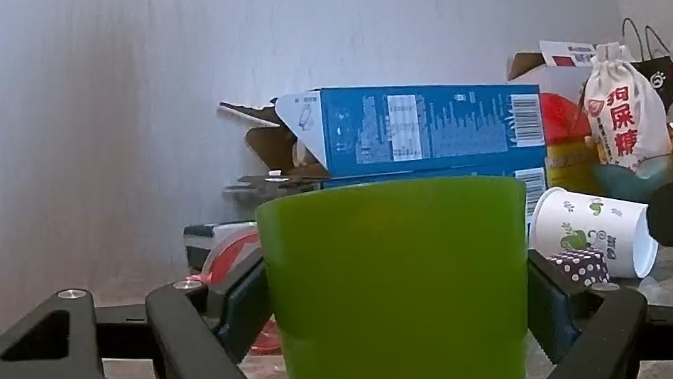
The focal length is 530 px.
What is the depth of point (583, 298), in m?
0.109
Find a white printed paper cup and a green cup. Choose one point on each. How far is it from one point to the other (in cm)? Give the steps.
White printed paper cup: at (566, 220), depth ≈ 35.0 cm
Green cup: at (396, 284), depth ≈ 10.9 cm
Difference in the image plane ≈ 12.1 cm
Depth difference = 35.0 − 10.9 = 24.1 cm
Straight-line distance = √(difference in the image plane² + depth difference²) = √(12.1² + 24.1²) = 27.0 cm
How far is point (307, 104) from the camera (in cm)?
57.5
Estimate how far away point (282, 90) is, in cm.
82.8
